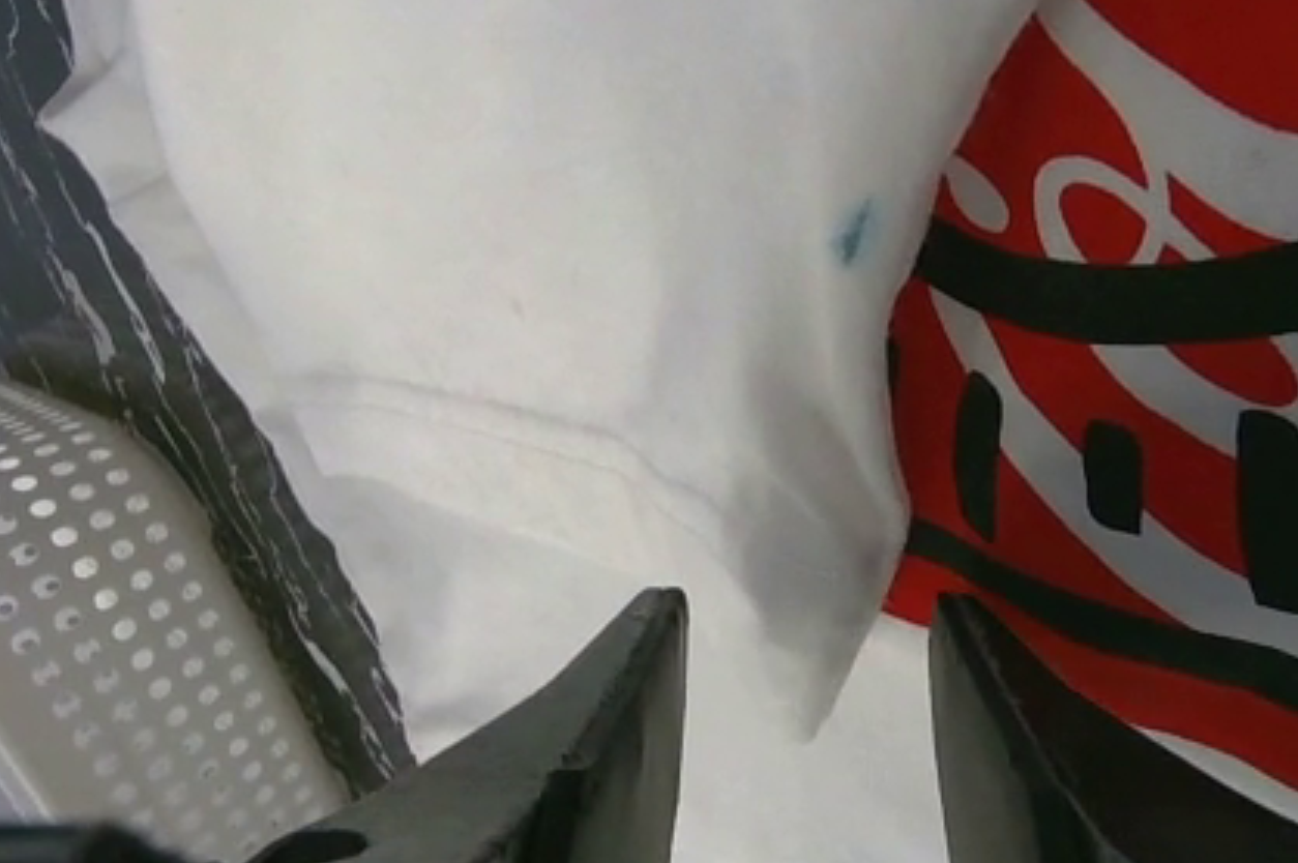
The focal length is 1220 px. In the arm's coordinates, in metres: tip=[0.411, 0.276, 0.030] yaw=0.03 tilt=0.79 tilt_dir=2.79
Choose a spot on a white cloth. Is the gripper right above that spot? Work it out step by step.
White cloth: pixel (535, 48)
Where the gripper would land: (825, 601)
Gap right in the image ≈ -0.054 m
Gap up in the image ≈ 0.057 m
Image right, in the arm's axes = (cos(yaw), sin(yaw)) = (cos(0.03), sin(0.03)) = (1.000, 0.030)
Image up, in the arm's axes = (-sin(yaw), cos(yaw)) = (-0.030, 1.000)
Move = gap right × image right + gap up × image up = -0.054 × (1.000, 0.030) + 0.057 × (-0.030, 1.000) = (-0.056, 0.055) m
Goal = tip + move = (0.411, 0.276) + (-0.056, 0.055) = (0.355, 0.331) m
Distance to move = √((-0.056)² + 0.055²) = 0.078 m
Lined up (within 0.02 m)? 0.078 ≥ 0.02, so no
